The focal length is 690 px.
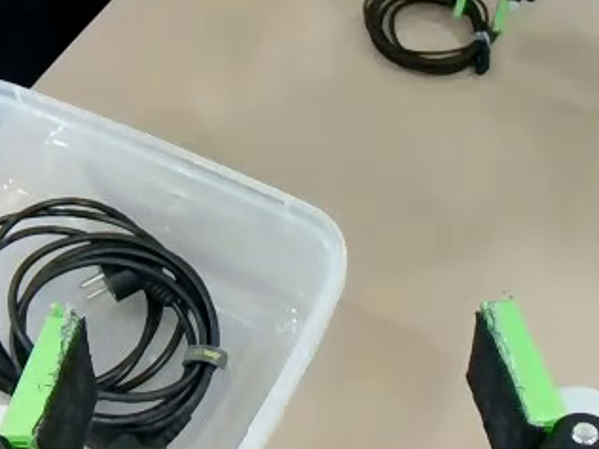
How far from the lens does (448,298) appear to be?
1.734ft

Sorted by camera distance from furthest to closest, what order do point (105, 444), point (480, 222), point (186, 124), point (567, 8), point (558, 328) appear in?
point (567, 8), point (186, 124), point (480, 222), point (558, 328), point (105, 444)

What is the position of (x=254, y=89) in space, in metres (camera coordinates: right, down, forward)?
(-0.042, -0.128, 0.647)

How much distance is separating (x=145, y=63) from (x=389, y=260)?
1.043 ft

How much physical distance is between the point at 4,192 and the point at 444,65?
1.408 feet

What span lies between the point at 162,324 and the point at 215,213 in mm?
100

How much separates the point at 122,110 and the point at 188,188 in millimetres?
208

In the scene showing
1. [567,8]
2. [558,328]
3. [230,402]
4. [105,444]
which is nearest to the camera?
[105,444]

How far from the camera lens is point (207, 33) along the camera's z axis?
0.691 metres

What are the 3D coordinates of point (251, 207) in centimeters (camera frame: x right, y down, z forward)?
(-3.1, -1.1, 43.8)

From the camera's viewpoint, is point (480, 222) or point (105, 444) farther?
point (480, 222)

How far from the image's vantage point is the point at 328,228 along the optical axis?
0.421m

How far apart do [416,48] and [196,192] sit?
0.339 m

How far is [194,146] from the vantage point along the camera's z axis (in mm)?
606

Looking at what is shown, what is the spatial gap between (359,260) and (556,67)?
324mm

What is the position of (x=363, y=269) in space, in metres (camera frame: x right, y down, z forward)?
(0.050, 0.036, 0.541)

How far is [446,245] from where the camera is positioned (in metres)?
0.556

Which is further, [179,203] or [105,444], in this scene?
[179,203]

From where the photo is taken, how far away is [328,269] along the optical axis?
412 mm

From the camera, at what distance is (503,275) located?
542 mm

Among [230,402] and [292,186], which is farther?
[292,186]

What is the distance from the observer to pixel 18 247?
1.744 ft

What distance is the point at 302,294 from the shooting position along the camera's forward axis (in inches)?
19.13
